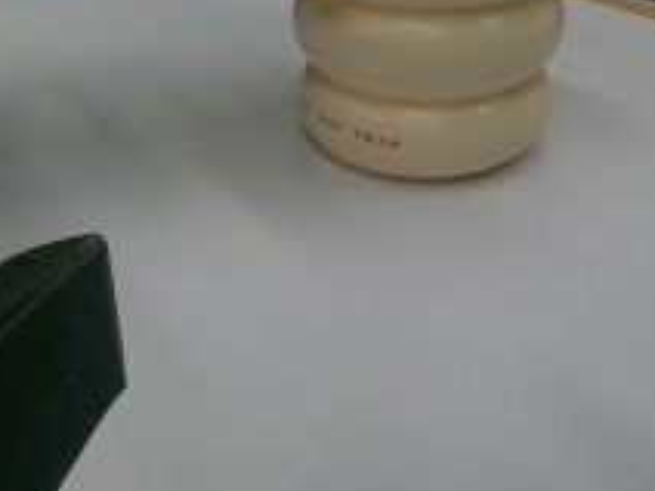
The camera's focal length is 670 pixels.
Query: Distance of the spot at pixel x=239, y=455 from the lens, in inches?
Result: It's 6.4 inches away.
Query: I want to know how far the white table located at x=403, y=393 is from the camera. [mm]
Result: It's about 174 millimetres away.
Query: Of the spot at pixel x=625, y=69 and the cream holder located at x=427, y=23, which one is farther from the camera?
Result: The spot at pixel x=625, y=69, I'd say.
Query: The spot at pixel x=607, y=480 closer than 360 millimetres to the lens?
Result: yes
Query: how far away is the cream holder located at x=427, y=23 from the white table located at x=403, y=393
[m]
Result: It comes to 0.117 metres.
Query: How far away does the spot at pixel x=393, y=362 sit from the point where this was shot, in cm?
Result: 18.3 centimetres or so.
